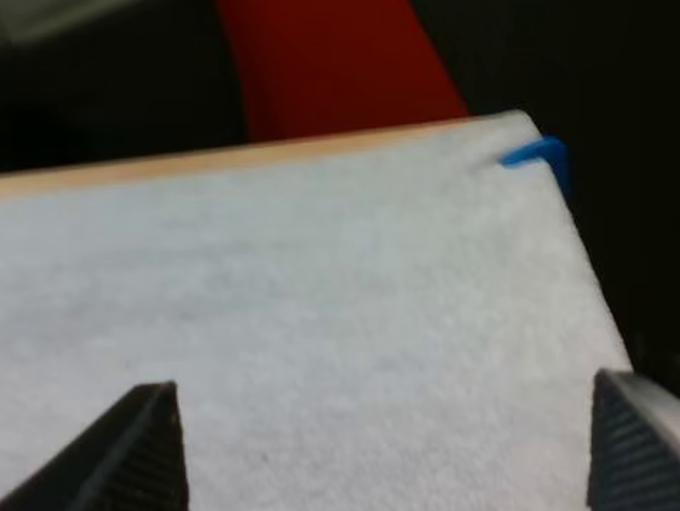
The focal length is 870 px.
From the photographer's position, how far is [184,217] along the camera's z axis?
2.400ft

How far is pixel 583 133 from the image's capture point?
38.85 inches

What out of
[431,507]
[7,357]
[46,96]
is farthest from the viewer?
[46,96]

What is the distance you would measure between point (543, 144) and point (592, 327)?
21.3cm

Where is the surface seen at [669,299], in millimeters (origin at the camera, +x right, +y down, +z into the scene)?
(413, 55, 1096)

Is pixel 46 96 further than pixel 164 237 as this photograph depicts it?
Yes

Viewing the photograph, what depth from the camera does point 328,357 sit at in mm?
581

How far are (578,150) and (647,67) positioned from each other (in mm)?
117

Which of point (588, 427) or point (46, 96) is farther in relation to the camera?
point (46, 96)

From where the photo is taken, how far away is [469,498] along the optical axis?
0.481 meters

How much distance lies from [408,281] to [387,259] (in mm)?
32

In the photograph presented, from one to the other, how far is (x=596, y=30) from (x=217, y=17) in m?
0.399

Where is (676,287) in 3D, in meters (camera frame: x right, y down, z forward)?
(0.418, 0.040, 1.086)

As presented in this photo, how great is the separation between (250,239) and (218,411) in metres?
0.181

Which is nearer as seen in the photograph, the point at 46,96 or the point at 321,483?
the point at 321,483

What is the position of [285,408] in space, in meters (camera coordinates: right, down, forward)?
(-0.034, 0.097, 0.550)

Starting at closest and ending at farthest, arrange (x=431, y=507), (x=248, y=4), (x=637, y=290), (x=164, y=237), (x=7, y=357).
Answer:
(x=431, y=507) < (x=7, y=357) < (x=164, y=237) < (x=248, y=4) < (x=637, y=290)

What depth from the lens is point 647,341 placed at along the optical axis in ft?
3.743

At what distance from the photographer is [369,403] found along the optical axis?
1.790 ft

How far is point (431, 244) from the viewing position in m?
0.663

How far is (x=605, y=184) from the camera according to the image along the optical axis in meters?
1.014

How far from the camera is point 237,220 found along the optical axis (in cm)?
71.8

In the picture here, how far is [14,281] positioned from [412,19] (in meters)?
0.499
